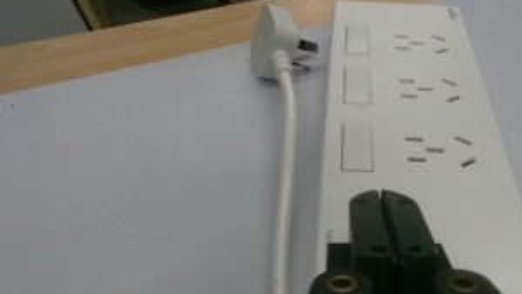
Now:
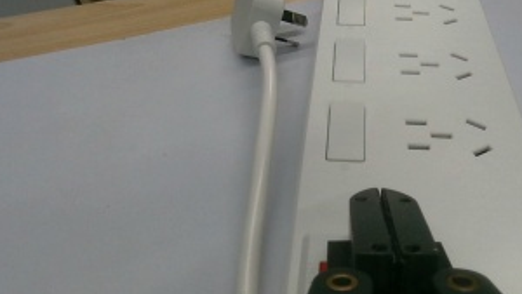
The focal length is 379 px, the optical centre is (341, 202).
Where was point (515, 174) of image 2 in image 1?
[495, 182]
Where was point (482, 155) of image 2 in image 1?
[468, 166]
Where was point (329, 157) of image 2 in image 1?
[344, 168]
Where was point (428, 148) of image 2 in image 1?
[424, 161]
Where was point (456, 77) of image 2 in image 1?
[447, 100]
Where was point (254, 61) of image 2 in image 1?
[273, 83]
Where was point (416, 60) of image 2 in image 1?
[413, 85]
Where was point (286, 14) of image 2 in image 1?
[301, 43]
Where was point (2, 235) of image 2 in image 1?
[71, 233]
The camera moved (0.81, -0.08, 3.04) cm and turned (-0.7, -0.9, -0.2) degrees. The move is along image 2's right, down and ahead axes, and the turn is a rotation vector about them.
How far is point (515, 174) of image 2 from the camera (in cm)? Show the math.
Same point in image 1: (495, 182)
Lens distortion: small
Without the rotation = (495, 182) rotated by (0.7, 0.9, 0.2) degrees = (502, 178)
Shift in x = 502 - 515 = -13 px
Pixels from centre = 502 - 341 = 161 px
Depth = (focal length * move right - pixels from centre * move ahead) / shift = (379 * 0.81 - 161 * 3.04) / (-13) = (306.99 - 489.44) / (-13) = -182.45 / (-13) = 14.0 cm
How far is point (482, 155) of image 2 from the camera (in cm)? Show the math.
Same point in image 1: (468, 166)
Lens distortion: small
Without the rotation = (468, 166) rotated by (0.7, 0.9, 0.2) degrees = (475, 162)
Shift in x = 475 - 482 = -7 px, too small to triangulate
Depth ≈ 13.7 cm
